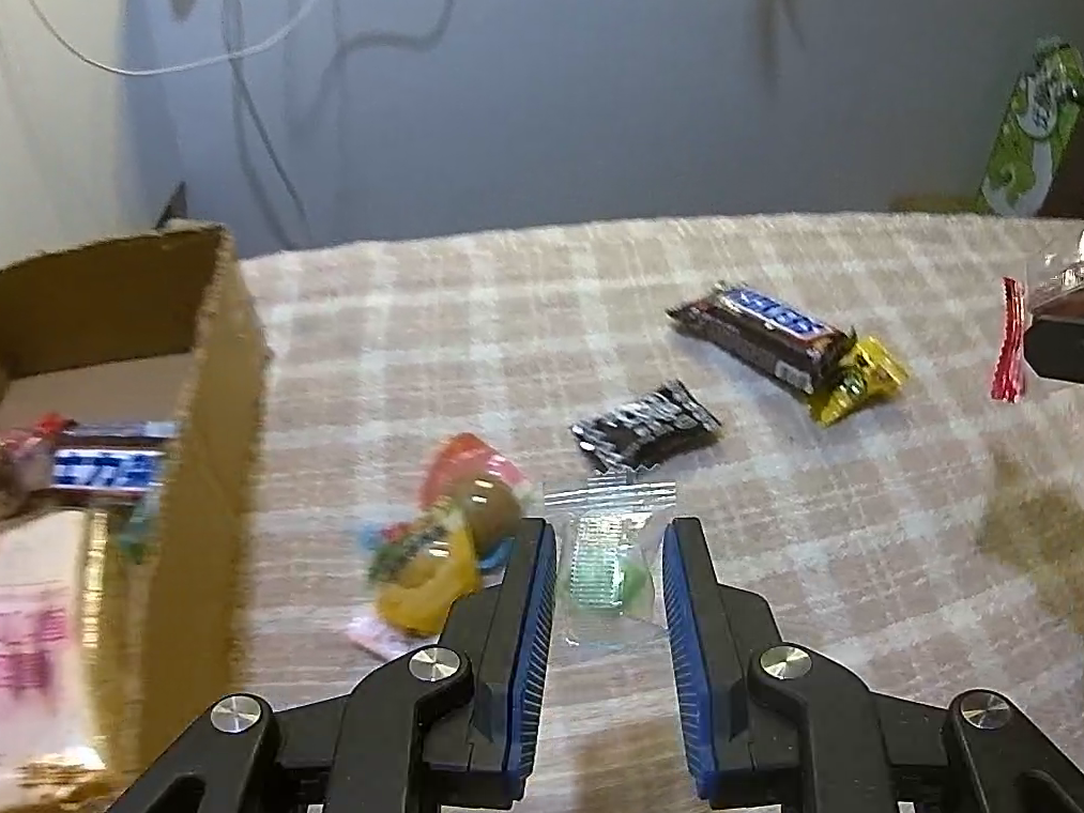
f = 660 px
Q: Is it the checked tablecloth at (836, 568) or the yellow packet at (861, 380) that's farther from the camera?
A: The farther one is the yellow packet.
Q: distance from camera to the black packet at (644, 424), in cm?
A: Looks like 23.7 cm.
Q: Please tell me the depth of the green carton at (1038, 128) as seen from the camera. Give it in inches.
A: Roughly 29.9 in.
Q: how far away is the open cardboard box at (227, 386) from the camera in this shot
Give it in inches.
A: Roughly 7.6 in.
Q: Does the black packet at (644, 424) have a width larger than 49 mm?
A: no
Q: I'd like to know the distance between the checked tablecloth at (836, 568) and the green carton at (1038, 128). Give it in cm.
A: Approximately 88.4 cm.
